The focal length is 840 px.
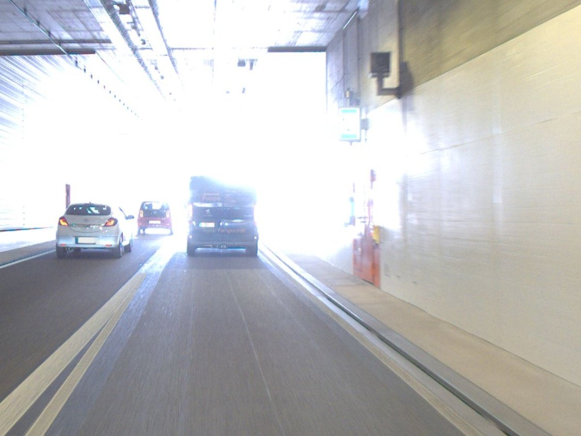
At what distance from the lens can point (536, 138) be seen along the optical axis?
26.5 feet

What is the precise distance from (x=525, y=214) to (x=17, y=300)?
764cm

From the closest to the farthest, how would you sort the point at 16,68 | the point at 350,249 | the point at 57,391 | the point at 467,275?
the point at 57,391
the point at 467,275
the point at 350,249
the point at 16,68

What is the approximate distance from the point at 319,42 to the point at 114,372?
14.2m

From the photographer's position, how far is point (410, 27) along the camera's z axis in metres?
12.5

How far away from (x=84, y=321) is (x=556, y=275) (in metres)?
5.71

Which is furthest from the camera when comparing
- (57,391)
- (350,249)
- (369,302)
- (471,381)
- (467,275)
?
(350,249)

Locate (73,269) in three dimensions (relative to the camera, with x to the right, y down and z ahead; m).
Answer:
(-4.67, 1.07, 17.86)

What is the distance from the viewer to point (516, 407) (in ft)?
21.1

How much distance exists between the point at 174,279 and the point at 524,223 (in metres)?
8.90

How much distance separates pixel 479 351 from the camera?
8.56 metres

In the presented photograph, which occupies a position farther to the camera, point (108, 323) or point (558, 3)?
point (108, 323)

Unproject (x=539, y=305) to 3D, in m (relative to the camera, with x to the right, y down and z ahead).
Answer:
(2.33, 0.78, 8.14)

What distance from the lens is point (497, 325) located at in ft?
30.5

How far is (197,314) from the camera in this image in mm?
11167

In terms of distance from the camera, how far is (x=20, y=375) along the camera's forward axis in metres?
7.25

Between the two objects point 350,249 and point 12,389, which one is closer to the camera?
point 12,389

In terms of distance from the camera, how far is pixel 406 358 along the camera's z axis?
844 centimetres

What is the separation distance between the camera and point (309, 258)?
2133 cm

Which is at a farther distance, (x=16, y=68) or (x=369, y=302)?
(x=16, y=68)

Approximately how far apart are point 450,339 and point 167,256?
13937 mm

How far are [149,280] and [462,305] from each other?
23.6ft

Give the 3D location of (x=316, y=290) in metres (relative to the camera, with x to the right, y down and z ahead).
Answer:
(0.43, 1.17, 14.50)
